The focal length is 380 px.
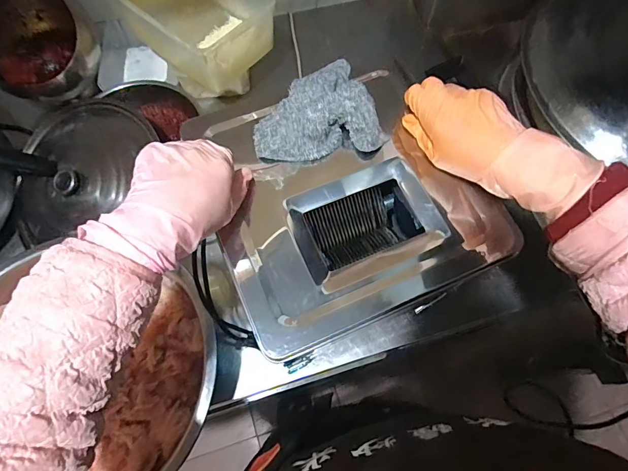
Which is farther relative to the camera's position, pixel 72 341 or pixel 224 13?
pixel 224 13

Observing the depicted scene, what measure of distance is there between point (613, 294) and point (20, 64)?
101.9cm

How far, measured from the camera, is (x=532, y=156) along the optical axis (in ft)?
1.086

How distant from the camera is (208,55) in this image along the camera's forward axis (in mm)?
650

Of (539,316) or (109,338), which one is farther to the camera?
(539,316)

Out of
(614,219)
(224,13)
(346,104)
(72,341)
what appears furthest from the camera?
(224,13)

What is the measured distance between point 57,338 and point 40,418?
4.8 cm

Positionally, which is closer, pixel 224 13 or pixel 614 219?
pixel 614 219

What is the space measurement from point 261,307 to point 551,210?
10.47 inches

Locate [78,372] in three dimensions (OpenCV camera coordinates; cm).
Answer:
(-15.1, 8.8, 24.7)

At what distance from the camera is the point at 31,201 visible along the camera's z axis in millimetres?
693

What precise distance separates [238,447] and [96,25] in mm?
1404

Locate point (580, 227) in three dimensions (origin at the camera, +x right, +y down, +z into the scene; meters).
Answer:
(0.212, -0.006, 0.306)

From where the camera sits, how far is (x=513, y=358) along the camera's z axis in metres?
0.987

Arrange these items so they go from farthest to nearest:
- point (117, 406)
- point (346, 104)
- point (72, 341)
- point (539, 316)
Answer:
point (539, 316)
point (117, 406)
point (346, 104)
point (72, 341)

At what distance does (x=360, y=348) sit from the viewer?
2.140ft

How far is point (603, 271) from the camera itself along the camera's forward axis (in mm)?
306

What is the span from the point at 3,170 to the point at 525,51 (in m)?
0.997

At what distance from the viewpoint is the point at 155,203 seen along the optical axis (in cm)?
29.2

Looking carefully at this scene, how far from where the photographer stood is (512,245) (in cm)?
40.4

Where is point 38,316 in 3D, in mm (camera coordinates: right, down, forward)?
(-173, 51, 242)

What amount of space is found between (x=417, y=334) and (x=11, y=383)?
57.6 centimetres

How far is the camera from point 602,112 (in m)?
0.682
